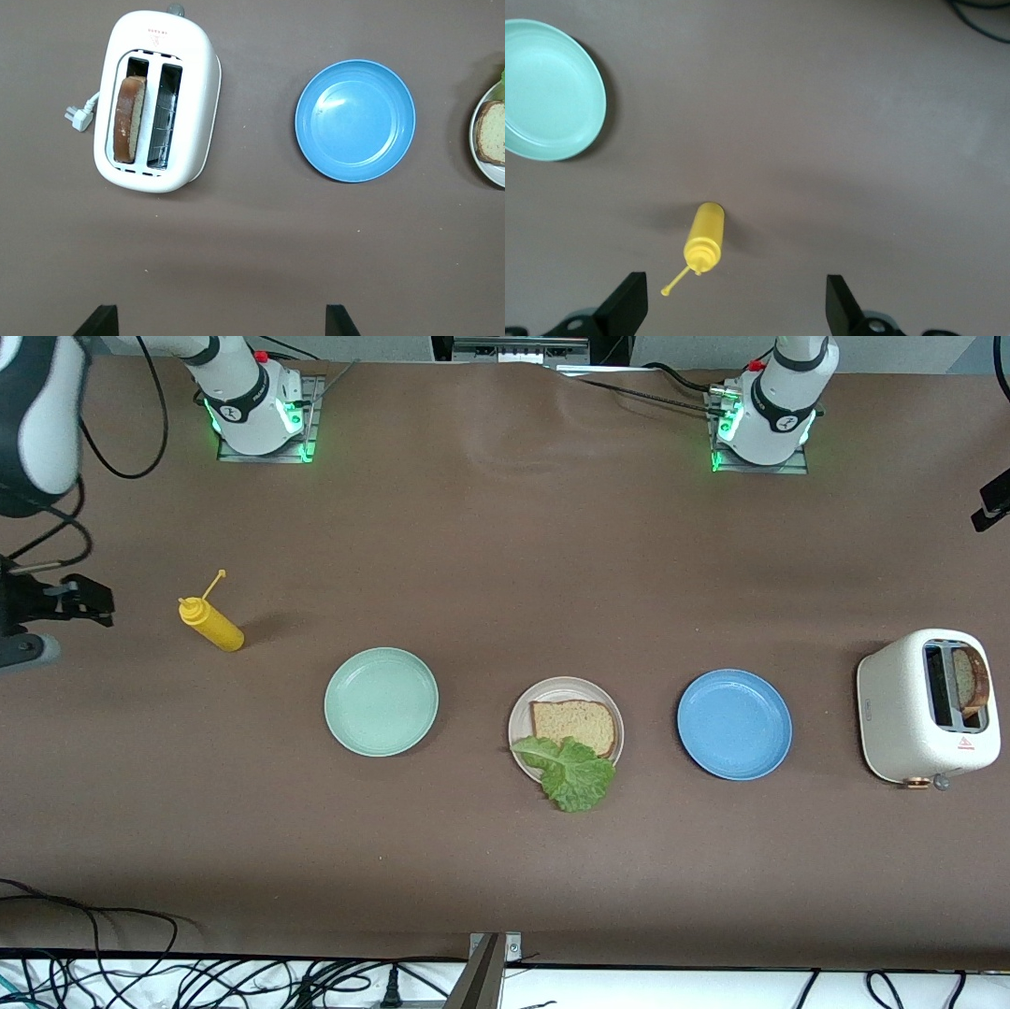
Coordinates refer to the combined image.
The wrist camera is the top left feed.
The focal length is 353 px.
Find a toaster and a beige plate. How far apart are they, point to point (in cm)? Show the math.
Toaster: pixel (193, 93), depth ~ 43.1 cm
Beige plate: pixel (497, 175), depth ~ 59.4 cm
Gap across the image ~ 50.2 cm
Depth gap = 59.4 - 43.1 = 16.3 cm
Straight-line distance = sqrt(gap across the image**2 + depth gap**2) = sqrt(50.2**2 + 16.3**2) = 52.8 cm
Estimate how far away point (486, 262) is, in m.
0.631
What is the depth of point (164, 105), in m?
0.469
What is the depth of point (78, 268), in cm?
62.4
